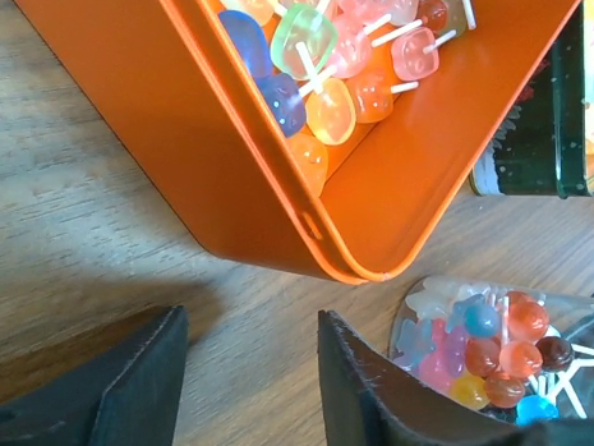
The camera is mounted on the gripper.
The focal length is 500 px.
- Roughly how far is the surface at column 576, row 284 from the surface at column 47, row 225 in the actual scene?
- About 40 cm
- i need the depth for the surface at column 257, row 233
- About 12 cm
- Estimate how far from the lens the surface at column 81, row 148 is.
- About 13 cm
- the depth at the surface at column 480, row 363?
- About 20 cm
- Range to the surface at column 95, row 313?
- About 13 cm
